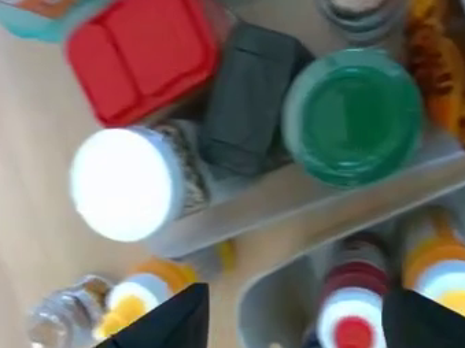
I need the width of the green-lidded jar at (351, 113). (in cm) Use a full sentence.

The true width of the green-lidded jar at (351, 113) is 4.6 cm.

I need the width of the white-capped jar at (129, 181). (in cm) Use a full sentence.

The true width of the white-capped jar at (129, 181) is 5.2 cm.

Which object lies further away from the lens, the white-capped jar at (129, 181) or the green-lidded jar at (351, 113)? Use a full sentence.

Checking the white-capped jar at (129, 181) against the green-lidded jar at (351, 113), the farther from the camera turns out to be the white-capped jar.

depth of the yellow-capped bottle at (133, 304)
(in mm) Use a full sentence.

Relative to the camera, the yellow-capped bottle at (133, 304) sits at a depth of 193 mm.

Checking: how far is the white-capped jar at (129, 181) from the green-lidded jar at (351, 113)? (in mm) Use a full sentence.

As the crow flies, the white-capped jar at (129, 181) to the green-lidded jar at (351, 113) is 87 mm.

